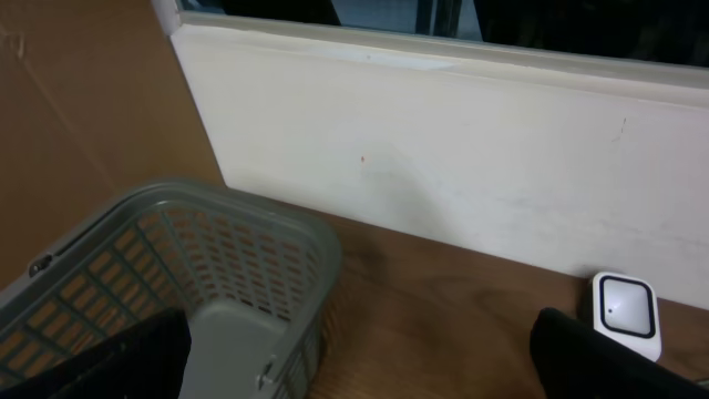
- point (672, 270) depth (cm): 58.8
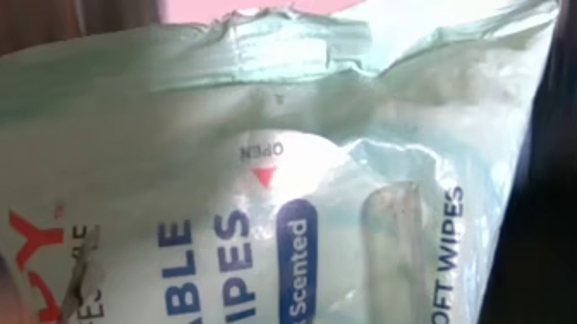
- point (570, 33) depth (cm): 47.2
